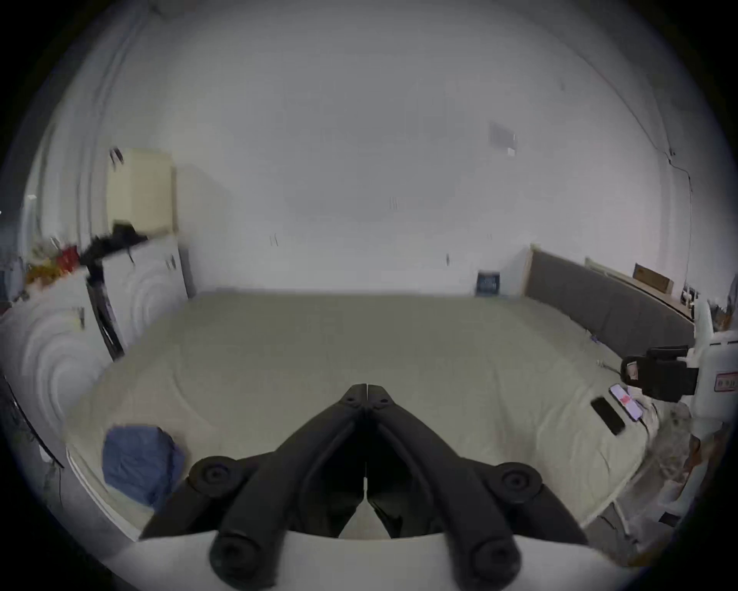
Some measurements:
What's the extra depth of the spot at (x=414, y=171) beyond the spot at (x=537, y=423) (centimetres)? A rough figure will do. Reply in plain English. 65 centimeters, approximately.
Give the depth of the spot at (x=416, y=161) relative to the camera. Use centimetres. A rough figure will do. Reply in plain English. It's roughly 99 centimeters from the lens.
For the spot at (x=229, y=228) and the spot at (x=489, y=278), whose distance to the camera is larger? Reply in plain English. The farther one is the spot at (x=489, y=278).
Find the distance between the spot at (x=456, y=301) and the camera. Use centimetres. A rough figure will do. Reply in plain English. Somewhere near 110 centimeters.
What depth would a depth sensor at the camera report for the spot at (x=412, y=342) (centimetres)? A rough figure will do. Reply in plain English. I'd say 72 centimeters.
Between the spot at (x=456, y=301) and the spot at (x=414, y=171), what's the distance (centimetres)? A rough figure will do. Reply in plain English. My estimate is 73 centimeters.
